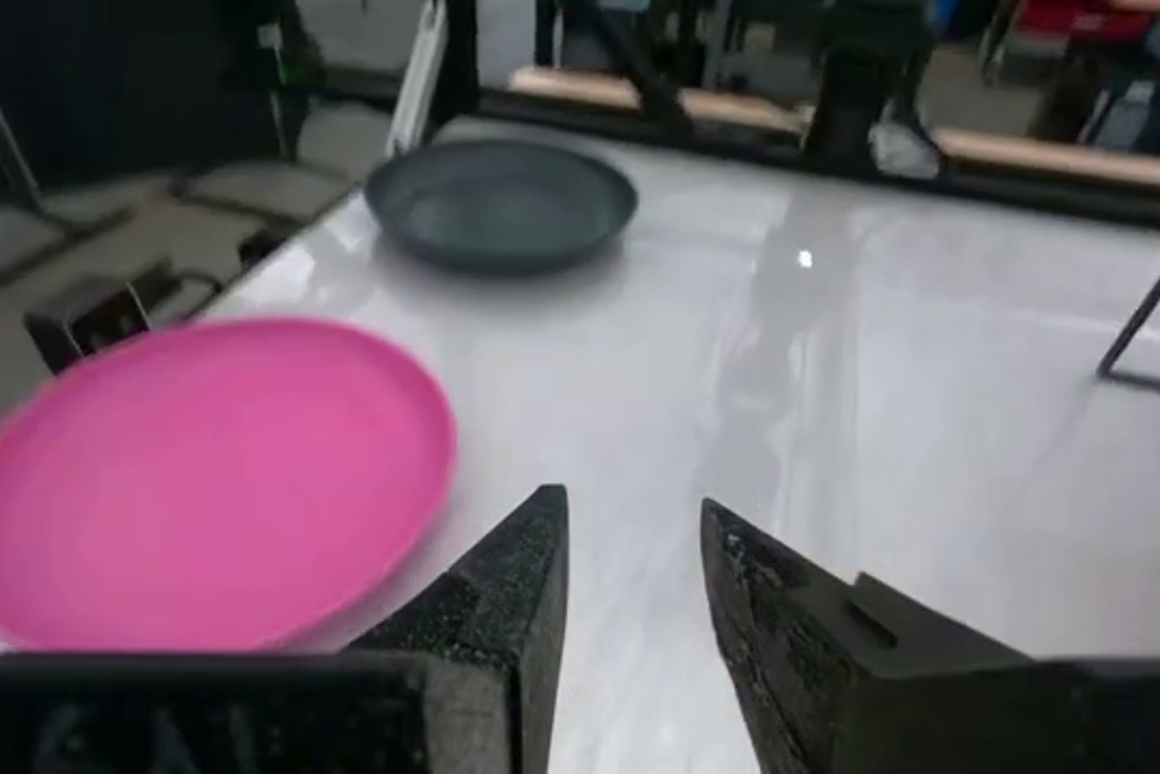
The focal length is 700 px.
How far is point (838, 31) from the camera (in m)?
0.532
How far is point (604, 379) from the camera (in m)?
0.383
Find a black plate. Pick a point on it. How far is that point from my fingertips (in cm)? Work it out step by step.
Where the fingertips would meet: at (624, 510), depth: about 10.9 cm
Black plate: at (495, 205), depth: about 52.3 cm
Ahead = object depth - fingertip depth = 52.3 - 10.9 = 41.4 cm
Right of the fingertips: about -5.7 cm
Down from the fingertips: about -15.9 cm
Straight-line distance = sqrt(ahead^2 + right^2 + down^2) = sqrt(41.4^2 + (-5.7)^2 + (-15.9)^2) = 44.7 cm
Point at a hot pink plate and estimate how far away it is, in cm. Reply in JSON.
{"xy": [203, 493], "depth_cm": 30.3}
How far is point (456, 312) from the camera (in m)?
0.422
